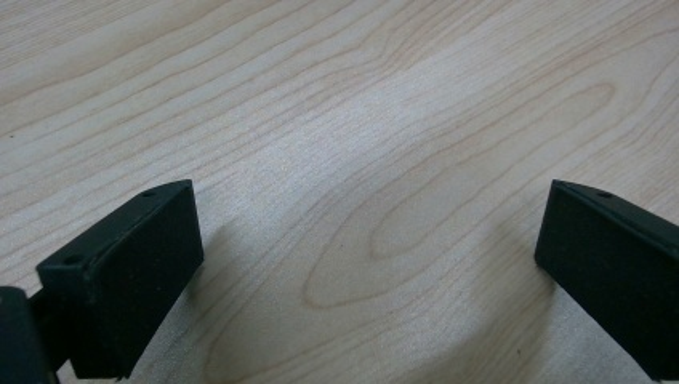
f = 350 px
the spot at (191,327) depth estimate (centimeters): 9
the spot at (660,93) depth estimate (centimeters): 12
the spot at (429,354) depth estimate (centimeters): 9
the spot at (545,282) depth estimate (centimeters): 9
